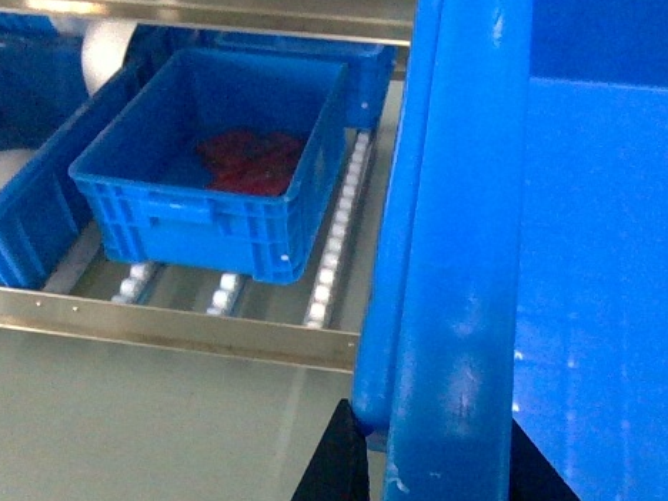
Q: From this vantage point, how far off is the shelved crate @ column 206, row 170? Write numbers in words.
A: forty-one inches
Q: Please report the distance between the lens and the spot at column 654, row 200. Write numbers in words.
A: ten inches
Q: is the spot at column 296, row 19 nearer to camera compared to the spot at column 464, row 130
Yes or no?
A: no
Q: Is the spot at column 271, row 269 or the spot at column 371, row 353 the nearer one?
A: the spot at column 371, row 353
